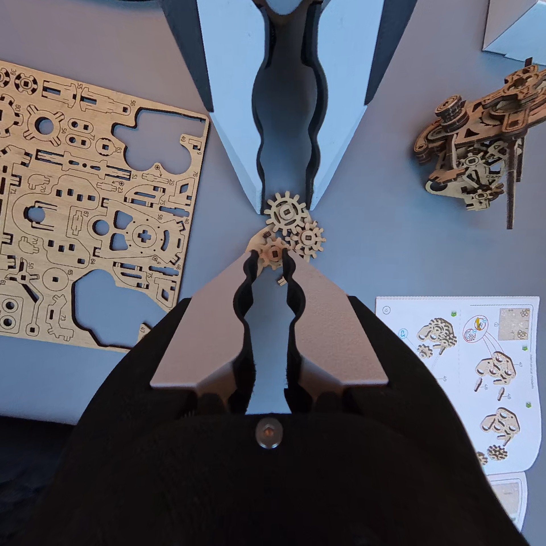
**Question:** Along the viewing direction, how far away is pixel column 448, row 222 (mm)?
**Answer:** 177

**Question:** In terms of distance to the camera, which is greater: pixel column 198, row 369 or pixel column 106, row 316?
**Answer:** pixel column 106, row 316

**Question:** How far does pixel column 6, row 286 lie from the point of view of this shot (mm)?
**Answer:** 146

**Question:** How much distance lies between pixel column 306, row 59 and pixel column 6, row 286, point to point (mm)?
**Answer:** 222

**Question:** What's the additional depth of pixel column 306, row 59 compared with pixel column 189, row 22 (mm)?
**Answer:** 28

**Question:** depth from camera for pixel column 398, row 284
(in mm)
**Answer:** 176

